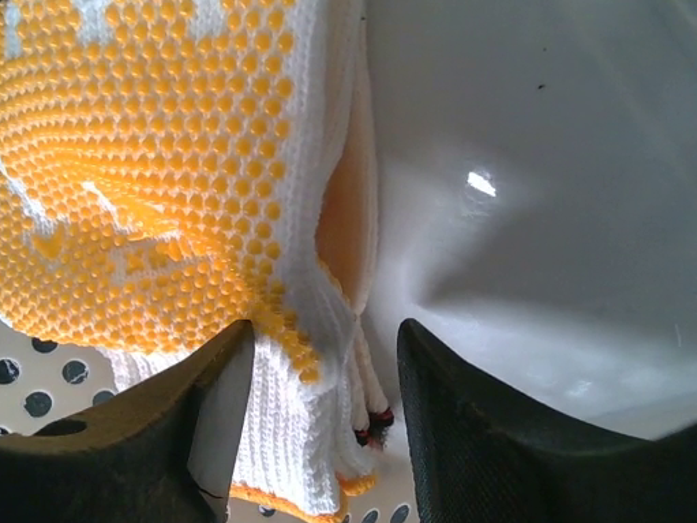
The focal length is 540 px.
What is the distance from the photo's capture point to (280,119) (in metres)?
0.113

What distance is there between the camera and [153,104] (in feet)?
0.390

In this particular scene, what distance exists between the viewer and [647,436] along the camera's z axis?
0.144 m

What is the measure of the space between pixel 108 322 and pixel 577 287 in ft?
0.402

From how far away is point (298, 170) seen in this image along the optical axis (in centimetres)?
11.6

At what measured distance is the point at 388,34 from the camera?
115 millimetres

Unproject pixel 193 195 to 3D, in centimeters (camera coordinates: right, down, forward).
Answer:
(-3.6, -1.5, 12.3)

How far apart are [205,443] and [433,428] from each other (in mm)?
42

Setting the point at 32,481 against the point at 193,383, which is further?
the point at 193,383

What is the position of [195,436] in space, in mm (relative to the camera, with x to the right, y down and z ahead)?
(-25, 29, 88)

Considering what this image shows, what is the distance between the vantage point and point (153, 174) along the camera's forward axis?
4.88 inches

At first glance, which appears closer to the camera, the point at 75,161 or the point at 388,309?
the point at 75,161

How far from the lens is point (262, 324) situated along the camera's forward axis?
13.5 cm

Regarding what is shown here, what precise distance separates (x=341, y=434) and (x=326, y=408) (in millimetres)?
16

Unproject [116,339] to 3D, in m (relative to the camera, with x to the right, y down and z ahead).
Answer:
(-0.064, 0.022, 0.146)

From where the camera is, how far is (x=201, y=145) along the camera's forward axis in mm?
118

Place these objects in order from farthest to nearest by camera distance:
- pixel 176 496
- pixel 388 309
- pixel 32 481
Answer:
1. pixel 388 309
2. pixel 176 496
3. pixel 32 481

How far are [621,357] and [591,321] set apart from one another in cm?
1.2

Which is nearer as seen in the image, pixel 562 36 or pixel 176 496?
pixel 176 496

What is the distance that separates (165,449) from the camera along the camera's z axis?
0.073 m

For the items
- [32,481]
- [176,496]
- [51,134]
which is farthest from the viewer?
[51,134]

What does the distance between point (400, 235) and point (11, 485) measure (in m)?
0.110
